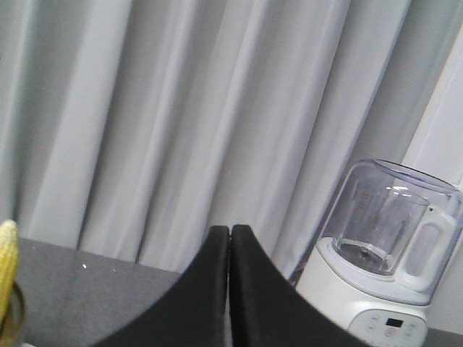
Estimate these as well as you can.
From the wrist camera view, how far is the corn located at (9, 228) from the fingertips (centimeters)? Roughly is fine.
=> It's 37 centimeters.
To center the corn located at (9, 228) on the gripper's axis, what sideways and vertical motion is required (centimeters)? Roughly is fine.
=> Shift 24 centimeters left and 14 centimeters down.
